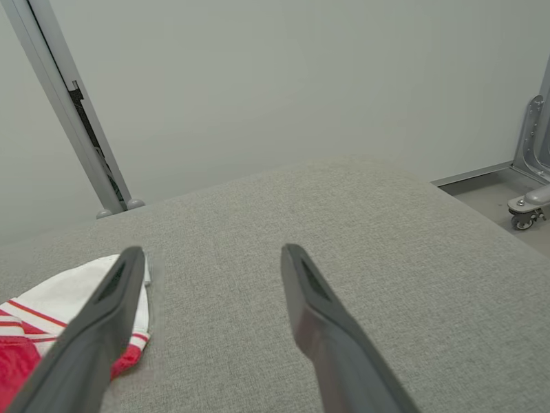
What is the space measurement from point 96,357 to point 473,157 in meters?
1.028

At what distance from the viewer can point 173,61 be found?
2.041 feet

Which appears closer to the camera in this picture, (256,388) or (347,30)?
(256,388)

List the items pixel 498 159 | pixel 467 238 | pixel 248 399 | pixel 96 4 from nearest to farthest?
pixel 248 399 → pixel 467 238 → pixel 96 4 → pixel 498 159

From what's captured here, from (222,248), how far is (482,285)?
0.209 m

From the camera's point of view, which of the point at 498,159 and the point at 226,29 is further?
the point at 498,159

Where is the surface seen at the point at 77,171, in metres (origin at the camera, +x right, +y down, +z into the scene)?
(-0.407, -0.075, 0.646)

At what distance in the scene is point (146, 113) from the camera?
65.0cm

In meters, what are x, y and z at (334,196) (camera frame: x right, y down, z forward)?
(0.064, -0.010, 0.397)

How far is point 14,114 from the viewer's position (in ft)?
1.833

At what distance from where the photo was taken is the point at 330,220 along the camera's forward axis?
1.164ft

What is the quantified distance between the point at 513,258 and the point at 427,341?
12.3 centimetres

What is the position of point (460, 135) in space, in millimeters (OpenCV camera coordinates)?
(425, -164, 893)

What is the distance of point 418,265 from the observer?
11.65 inches

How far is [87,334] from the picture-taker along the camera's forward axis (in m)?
0.066

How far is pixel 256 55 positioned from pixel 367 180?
1.233ft

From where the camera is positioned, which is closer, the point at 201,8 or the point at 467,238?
the point at 467,238

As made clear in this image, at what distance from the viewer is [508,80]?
2.796 ft

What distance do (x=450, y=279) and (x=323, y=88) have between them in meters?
0.544

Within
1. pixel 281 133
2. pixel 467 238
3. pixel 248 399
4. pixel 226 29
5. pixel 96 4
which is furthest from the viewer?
pixel 281 133

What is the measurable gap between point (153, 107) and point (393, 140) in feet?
1.780

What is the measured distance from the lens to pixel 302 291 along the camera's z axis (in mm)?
90

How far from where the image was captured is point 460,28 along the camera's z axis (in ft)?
2.492
